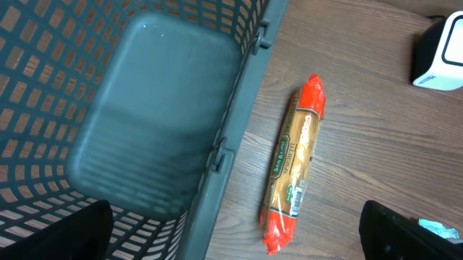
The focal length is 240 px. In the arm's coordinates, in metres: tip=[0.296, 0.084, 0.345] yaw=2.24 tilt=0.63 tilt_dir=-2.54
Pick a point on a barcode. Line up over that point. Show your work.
Barcode: pixel (296, 199)
Spot straight below the gripper: (222, 180)
Offset right in the picture ≈ 0.123 m
Offset up in the picture ≈ -0.028 m
Picture right, in the arm's axes = (cos(yaw), sin(yaw)) = (cos(2.24), sin(2.24)) = (-0.620, 0.784)
Picture up, in the arm's axes = (-sin(yaw), cos(yaw)) = (-0.784, -0.620)
Move = offset right × picture right + offset up × picture up = 0.123 × (-0.620, 0.784) + (-0.028) × (-0.784, -0.620) = (-0.054, 0.114) m
Goal = tip + move = (0.296, 0.084) + (-0.054, 0.114) = (0.242, 0.198) m
Distance to move = √((-0.054)² + 0.114²) = 0.126 m
Lined up before moving (within 0.02 m)? 0.126 ≥ 0.02, so no
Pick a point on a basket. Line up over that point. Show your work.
Basket: pixel (132, 74)
Spot straight below the gripper: (222, 180)
Offset right in the picture ≈ -0.171 m
Offset up in the picture ≈ 0.194 m
Picture right, in the arm's axes = (cos(yaw), sin(yaw)) = (cos(2.24), sin(2.24)) = (-0.620, 0.784)
Picture up, in the arm's axes = (-sin(yaw), cos(yaw)) = (-0.784, -0.620)
Move = offset right × picture right + offset up × picture up = -0.171 × (-0.620, 0.784) + 0.194 × (-0.784, -0.620) = (-0.046, -0.254) m
Goal = tip + move = (0.296, 0.084) + (-0.046, -0.254) = (0.250, -0.170) m
Distance to move = √((-0.046)² + (-0.254)²) = 0.258 m
Lined up before moving (within 0.02 m)? 0.258 ≥ 0.02, so no
